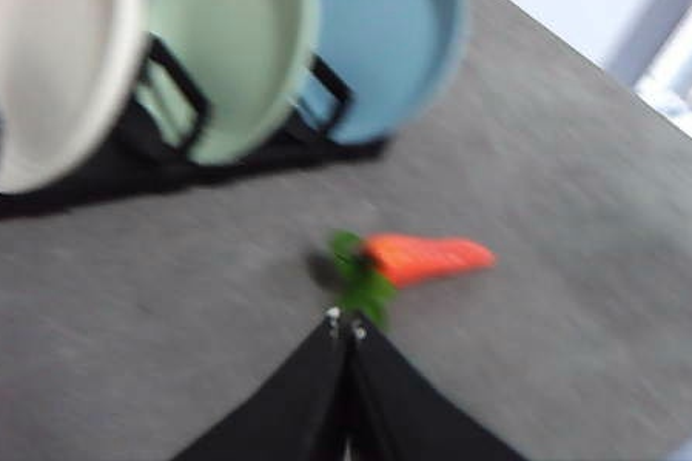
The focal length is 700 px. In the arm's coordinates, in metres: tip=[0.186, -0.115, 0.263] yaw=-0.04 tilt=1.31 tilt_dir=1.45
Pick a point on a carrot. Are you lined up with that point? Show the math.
Carrot: at (429, 261)
Going straight down, the gripper lands: below the picture
Error right in the picture: about 0.143 m
Error up in the picture: about 0.314 m
Picture right, in the arm's axes = (cos(yaw), sin(yaw)) = (cos(-0.04), sin(-0.04)) = (0.999, -0.040)
Picture up, in the arm's axes = (-sin(yaw), cos(yaw)) = (0.040, 0.999)
Move = error right * picture right + error up * picture up = 0.143 * (0.999, -0.040) + 0.314 * (0.040, 0.999) = (0.155, 0.308) m
Target = tip + move = (0.186, -0.115) + (0.155, 0.308) = (0.341, 0.193) m
Distance to move = sqrt(0.155^2 + 0.308^2) = 0.345 m
Lined up (within 0.02 m)? 0.345 >= 0.02, so no
